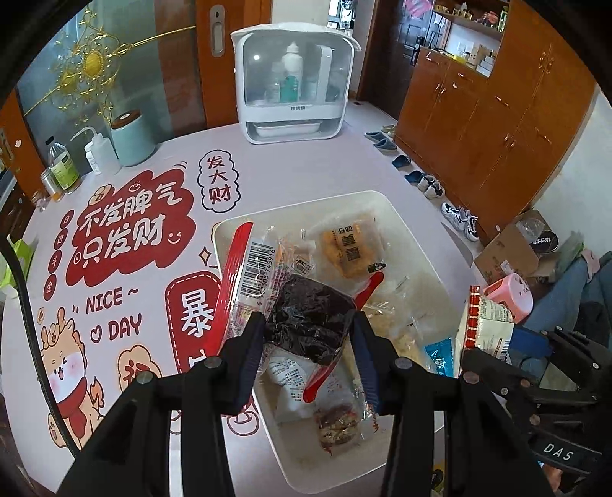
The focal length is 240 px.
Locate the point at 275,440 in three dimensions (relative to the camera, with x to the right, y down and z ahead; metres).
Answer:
(-0.026, 0.165, 0.166)

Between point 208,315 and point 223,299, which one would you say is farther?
point 208,315

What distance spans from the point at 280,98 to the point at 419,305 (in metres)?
0.498

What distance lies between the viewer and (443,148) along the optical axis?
1465 millimetres

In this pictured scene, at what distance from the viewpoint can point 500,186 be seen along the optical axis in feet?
3.641

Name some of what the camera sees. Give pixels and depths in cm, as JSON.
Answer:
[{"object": "dark snack pack", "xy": [310, 323], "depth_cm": 10.8}, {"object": "pink printed table", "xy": [152, 183], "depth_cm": 42.8}]

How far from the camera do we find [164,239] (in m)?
0.356

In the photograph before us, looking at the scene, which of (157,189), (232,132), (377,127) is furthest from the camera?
(377,127)

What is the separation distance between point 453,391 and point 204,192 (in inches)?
18.53

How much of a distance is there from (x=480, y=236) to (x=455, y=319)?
5.359ft

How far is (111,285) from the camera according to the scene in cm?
29.8

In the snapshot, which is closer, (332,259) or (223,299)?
(223,299)

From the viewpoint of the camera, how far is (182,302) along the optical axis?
301 mm

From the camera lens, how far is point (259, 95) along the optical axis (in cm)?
41.1

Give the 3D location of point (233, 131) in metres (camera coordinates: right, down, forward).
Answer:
(-0.193, -0.348, 0.553)

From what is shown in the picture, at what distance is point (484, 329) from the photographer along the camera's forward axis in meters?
0.112

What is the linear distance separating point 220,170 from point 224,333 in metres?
0.430

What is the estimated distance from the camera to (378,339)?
0.090m
